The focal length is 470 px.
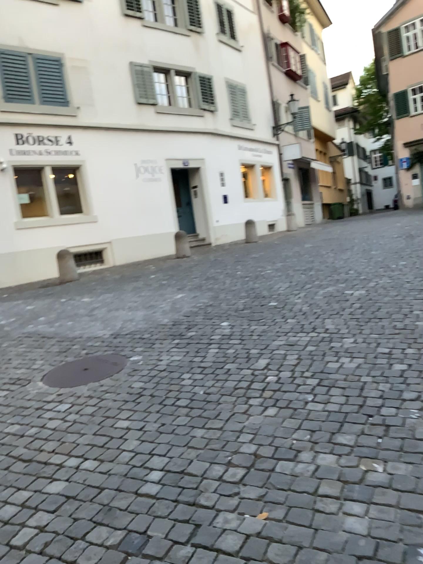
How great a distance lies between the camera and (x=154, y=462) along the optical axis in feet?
8.22

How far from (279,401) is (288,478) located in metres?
0.83

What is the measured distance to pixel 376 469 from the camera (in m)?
2.15

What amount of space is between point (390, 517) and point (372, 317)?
8.70 ft

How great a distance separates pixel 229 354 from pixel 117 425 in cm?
130

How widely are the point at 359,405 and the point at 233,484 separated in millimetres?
966

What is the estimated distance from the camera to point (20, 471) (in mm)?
2637

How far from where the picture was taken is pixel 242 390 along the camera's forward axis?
128 inches

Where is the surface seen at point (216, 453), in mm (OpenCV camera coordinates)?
(29, 941, 2496)

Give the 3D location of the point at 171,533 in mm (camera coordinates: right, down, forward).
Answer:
(-158, 1054, 1935)

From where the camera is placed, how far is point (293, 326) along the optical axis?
449 cm

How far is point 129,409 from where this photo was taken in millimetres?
3205

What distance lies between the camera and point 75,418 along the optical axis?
126 inches

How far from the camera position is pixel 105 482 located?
7.86 feet

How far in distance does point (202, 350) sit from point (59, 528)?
227 centimetres

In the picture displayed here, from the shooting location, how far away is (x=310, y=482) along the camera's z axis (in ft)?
6.99

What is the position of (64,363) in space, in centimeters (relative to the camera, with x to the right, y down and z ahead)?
(-137, 82, 440)
